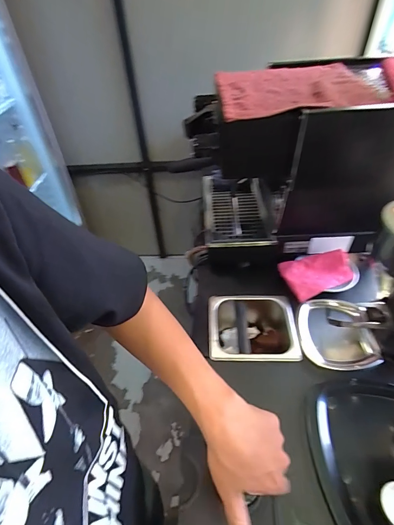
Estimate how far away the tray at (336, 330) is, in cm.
64.1
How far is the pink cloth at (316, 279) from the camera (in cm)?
69.4
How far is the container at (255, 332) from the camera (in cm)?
68.0
